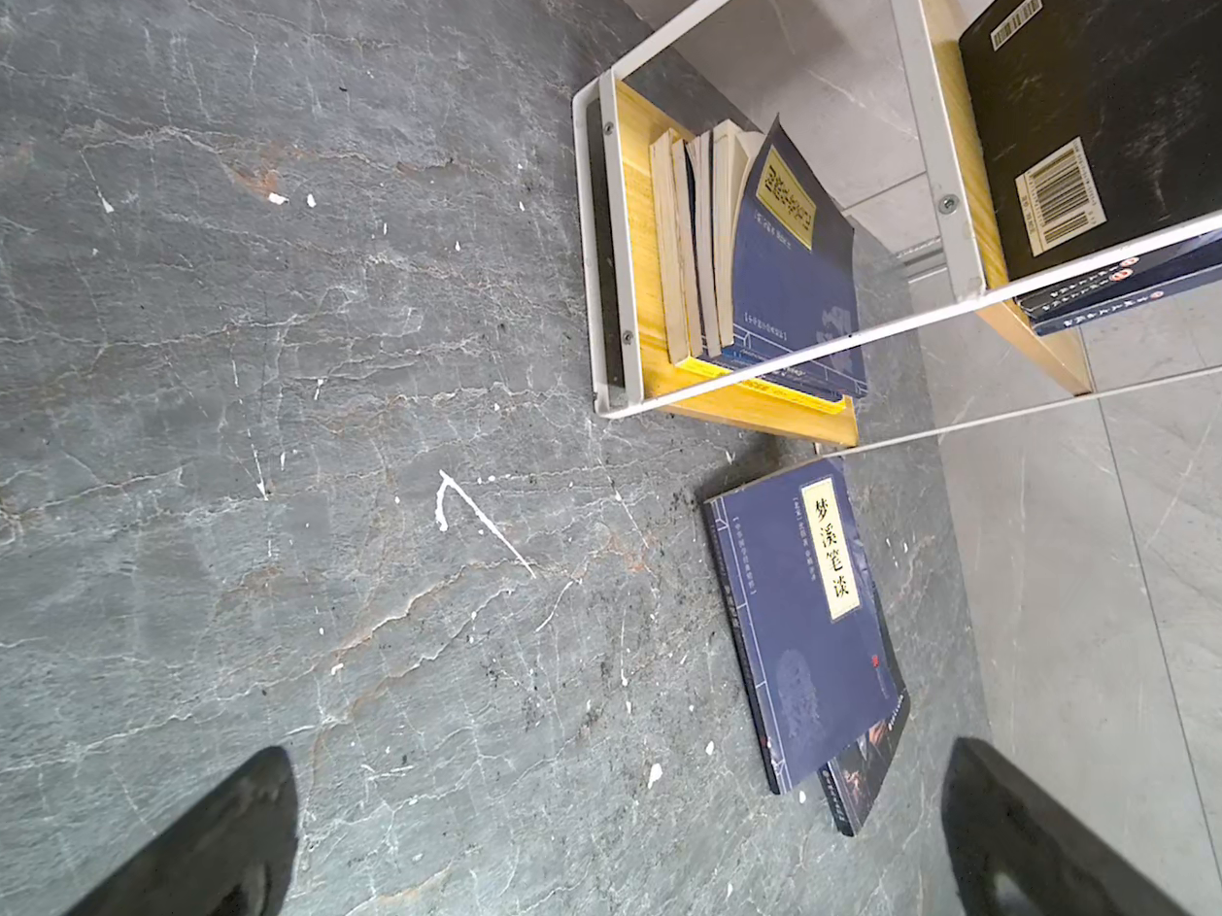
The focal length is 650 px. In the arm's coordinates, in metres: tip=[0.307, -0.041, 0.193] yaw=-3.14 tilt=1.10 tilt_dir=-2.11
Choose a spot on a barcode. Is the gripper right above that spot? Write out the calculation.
Barcode: at (1062, 209)
Going straight down, the gripper lands at: (217, 754)
Gap right in the image ≈ 0.219 m
Gap up in the image ≈ 0.195 m
Image right, in the arm's axes = (cos(yaw), sin(yaw)) = (cos(-3.14), sin(-3.14)) = (-1.000, -0.002)
Image up, in the arm's axes = (-sin(yaw), cos(yaw)) = (0.002, -1.000)
Move = gap right × image right + gap up × image up = 0.219 × (-1.000, -0.002) + 0.195 × (0.002, -1.000) = (-0.219, -0.195) m
New position = tip + move = (0.307, -0.041) + (-0.219, -0.195) = (0.088, -0.236) m
Length of the move = √((-0.219)² + (-0.195)²) = 0.293 m
Lined up (within 0.02 m)? 0.293 ≥ 0.02, so no
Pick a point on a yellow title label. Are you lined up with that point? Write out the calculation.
Yellow title label: at (822, 500)
Going straight down, the gripper lands at: (217, 754)
Gap right in the image ≈ 0.365 m
Gap up in the image ≈ 0.146 m
Image right, in the arm's axes = (cos(yaw), sin(yaw)) = (cos(-3.14), sin(-3.14)) = (-1.000, -0.002)
Image up, in the arm's axes = (-sin(yaw), cos(yaw)) = (0.002, -1.000)
Move = gap right × image right + gap up × image up = 0.365 × (-1.000, -0.002) + 0.146 × (0.002, -1.000) = (-0.365, -0.147) m
New position = tip + move = (0.307, -0.041) + (-0.365, -0.147) = (-0.058, -0.188) m
Length of the move = √((-0.365)² + (-0.147)²) = 0.393 m
Lined up (within 0.02 m)? 0.393 ≥ 0.02, so no
